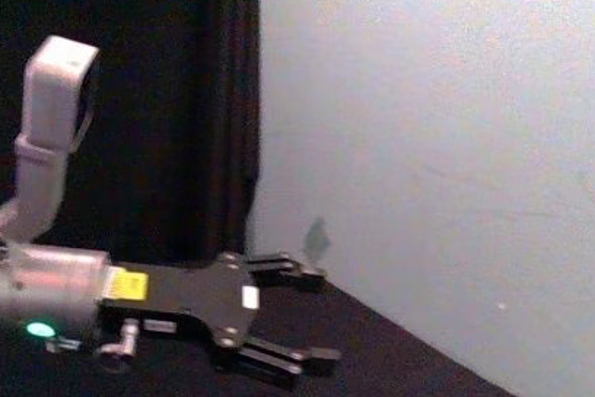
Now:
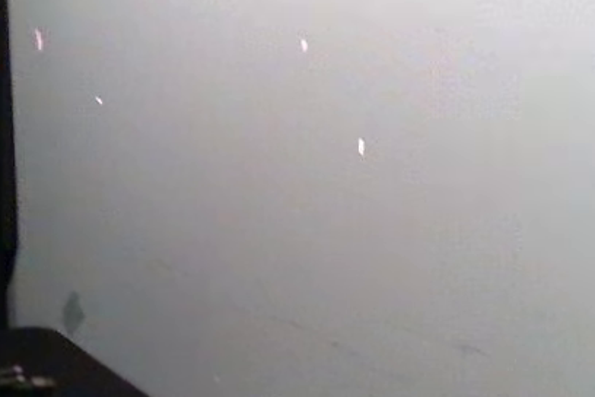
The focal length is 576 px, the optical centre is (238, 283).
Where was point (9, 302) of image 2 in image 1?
[247, 236]
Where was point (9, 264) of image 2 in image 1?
[249, 195]
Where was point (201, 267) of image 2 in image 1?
[489, 168]
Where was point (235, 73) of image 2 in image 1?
out of view
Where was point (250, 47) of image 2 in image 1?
out of view
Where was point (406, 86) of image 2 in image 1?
out of view
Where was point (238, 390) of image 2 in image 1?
[533, 320]
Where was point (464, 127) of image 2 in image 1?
out of view
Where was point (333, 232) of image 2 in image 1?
out of view
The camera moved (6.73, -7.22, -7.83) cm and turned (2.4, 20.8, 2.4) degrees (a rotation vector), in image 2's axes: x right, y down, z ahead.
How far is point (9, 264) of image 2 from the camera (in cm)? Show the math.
Same point in image 1: (249, 195)
Lens distortion: small
Without the rotation = (249, 195) rotated by (-2.4, -20.8, -2.4) degrees = (29, 219)
Disparity in y = 219 - 264 = -45 px
Pixels from centre = 219 - 283 = -64 px
Depth = (focal length * move down - pixels from centre * move ahead) / disparity = (576 * (-7.22) - (-64) * (-7.83)) / (-45) = (-4158.72 - 501.12) / (-45) = -4659.84 / (-45) = 103.6 cm
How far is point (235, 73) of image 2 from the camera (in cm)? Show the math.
Same point in image 1: out of view, so can't triangulate
Depth by eye ~ 59.0 cm
